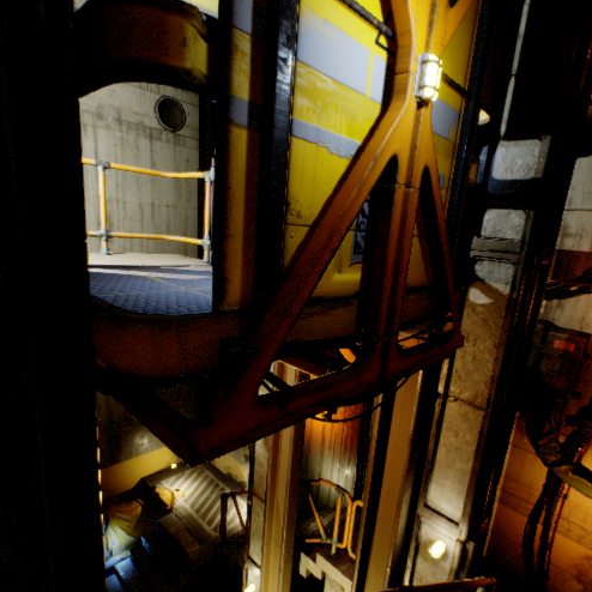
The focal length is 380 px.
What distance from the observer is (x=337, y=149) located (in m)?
1.89

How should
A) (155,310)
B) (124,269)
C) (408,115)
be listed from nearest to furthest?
(408,115)
(155,310)
(124,269)

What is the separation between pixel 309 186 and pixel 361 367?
1021 millimetres

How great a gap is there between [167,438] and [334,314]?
1037 millimetres

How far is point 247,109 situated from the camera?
151 cm

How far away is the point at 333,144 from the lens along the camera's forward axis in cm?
187

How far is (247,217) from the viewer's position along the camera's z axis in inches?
62.7

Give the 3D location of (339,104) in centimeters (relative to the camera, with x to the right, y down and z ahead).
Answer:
(21, -88, 185)

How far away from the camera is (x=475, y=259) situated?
3651mm

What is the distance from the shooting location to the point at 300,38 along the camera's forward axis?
1626 millimetres

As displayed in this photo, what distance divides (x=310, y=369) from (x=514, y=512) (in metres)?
5.67

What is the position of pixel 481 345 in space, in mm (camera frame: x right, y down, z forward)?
(1813, 492, 3642)

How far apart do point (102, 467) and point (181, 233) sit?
23.0ft

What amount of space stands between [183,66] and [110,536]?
12.0m

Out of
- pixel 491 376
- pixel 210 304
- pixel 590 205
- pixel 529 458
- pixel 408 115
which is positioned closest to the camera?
pixel 408 115

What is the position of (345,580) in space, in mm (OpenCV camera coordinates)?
(814, 4672, 5917)

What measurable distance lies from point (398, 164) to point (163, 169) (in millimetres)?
9910

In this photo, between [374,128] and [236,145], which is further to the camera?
[374,128]

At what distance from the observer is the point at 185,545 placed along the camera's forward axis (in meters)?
9.19

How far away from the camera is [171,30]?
1299 mm

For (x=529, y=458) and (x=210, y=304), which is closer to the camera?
(x=210, y=304)

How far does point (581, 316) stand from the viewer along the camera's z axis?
16.8 feet

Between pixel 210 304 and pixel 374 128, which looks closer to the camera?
pixel 374 128
